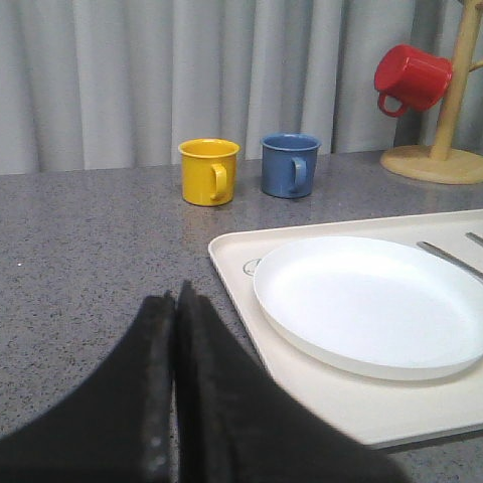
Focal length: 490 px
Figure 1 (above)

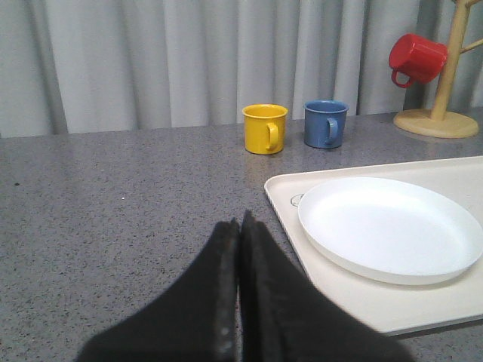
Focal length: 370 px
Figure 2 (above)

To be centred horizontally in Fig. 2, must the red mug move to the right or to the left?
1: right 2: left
2: left

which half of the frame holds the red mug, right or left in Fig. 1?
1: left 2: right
2: right

